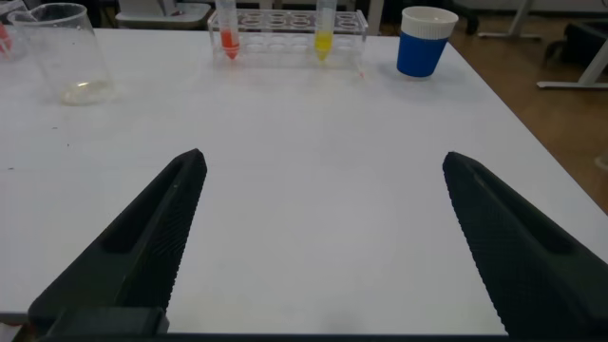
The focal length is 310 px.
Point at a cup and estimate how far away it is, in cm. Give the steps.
Pixel: (427, 22)
Edges: (400, 39), (444, 44)
Size in pixels = √((444 - 400)² + (44 - 39)²) = 44 px
Real size ≈ 6.3 cm
Depth = focal length × real size / size in pixels = 310 × 6.3 / 44 = 44.4 cm
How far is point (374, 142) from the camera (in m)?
0.374
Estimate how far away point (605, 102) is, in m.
1.904
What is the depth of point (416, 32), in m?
0.438
